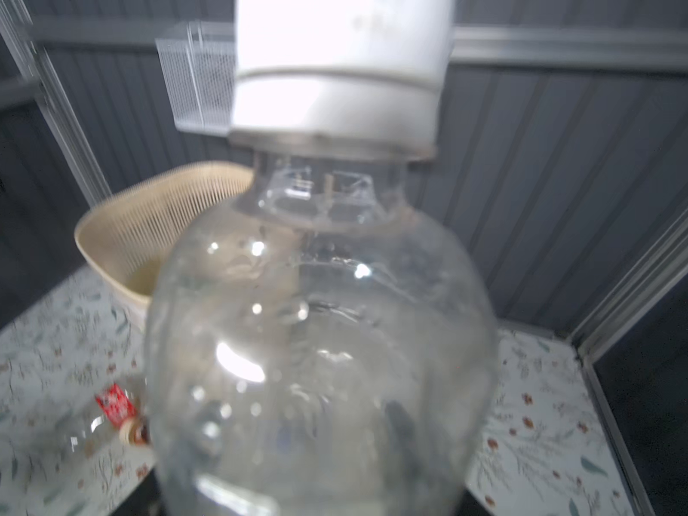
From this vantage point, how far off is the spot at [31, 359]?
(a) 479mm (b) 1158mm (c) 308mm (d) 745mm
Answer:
(a)
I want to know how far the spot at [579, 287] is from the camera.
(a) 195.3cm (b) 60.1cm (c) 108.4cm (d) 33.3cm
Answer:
(b)
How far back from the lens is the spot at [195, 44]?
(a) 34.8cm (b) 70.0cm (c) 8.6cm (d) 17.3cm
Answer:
(a)
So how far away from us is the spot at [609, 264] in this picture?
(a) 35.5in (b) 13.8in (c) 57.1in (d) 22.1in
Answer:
(d)
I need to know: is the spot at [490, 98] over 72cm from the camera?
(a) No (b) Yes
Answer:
(a)
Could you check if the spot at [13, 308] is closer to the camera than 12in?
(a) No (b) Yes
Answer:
(a)
